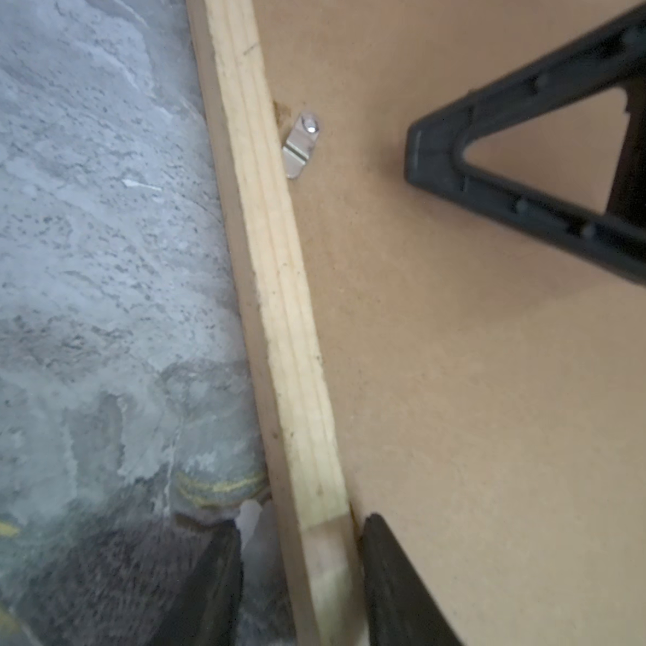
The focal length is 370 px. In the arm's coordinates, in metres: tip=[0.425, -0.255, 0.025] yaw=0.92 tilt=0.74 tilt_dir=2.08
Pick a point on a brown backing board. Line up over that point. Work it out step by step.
Brown backing board: pixel (582, 435)
Spot straight below the gripper: (297, 541)
Offset right in the picture ≈ 0.118 m
Offset up in the picture ≈ 0.021 m
Picture right, in the arm's axes = (cos(yaw), sin(yaw)) = (cos(0.92), sin(0.92)) = (0.606, 0.796)
Picture up, in the arm's axes = (-sin(yaw), cos(yaw)) = (-0.796, 0.606)
Move = offset right × picture right + offset up × picture up = 0.118 × (0.606, 0.796) + 0.021 × (-0.796, 0.606) = (0.055, 0.107) m
New position = tip + move = (0.425, -0.255) + (0.055, 0.107) = (0.480, -0.148) m
Distance to move = √(0.055² + 0.107²) = 0.120 m
Lined up already (within 0.02 m)? 0.120 ≥ 0.02, so no
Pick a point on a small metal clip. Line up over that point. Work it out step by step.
Small metal clip: pixel (297, 147)
Spot straight below the gripper: (297, 541)
Offset right in the picture ≈ -0.003 m
Offset up in the picture ≈ 0.101 m
Picture right, in the arm's axes = (cos(yaw), sin(yaw)) = (cos(0.92), sin(0.92)) = (0.606, 0.796)
Picture up, in the arm's axes = (-sin(yaw), cos(yaw)) = (-0.796, 0.606)
Move = offset right × picture right + offset up × picture up = -0.003 × (0.606, 0.796) + 0.101 × (-0.796, 0.606) = (-0.082, 0.059) m
New position = tip + move = (0.425, -0.255) + (-0.082, 0.059) = (0.343, -0.196) m
Distance to move = √((-0.082)² + 0.059²) = 0.101 m
Lined up already (within 0.02 m)? 0.101 ≥ 0.02, so no
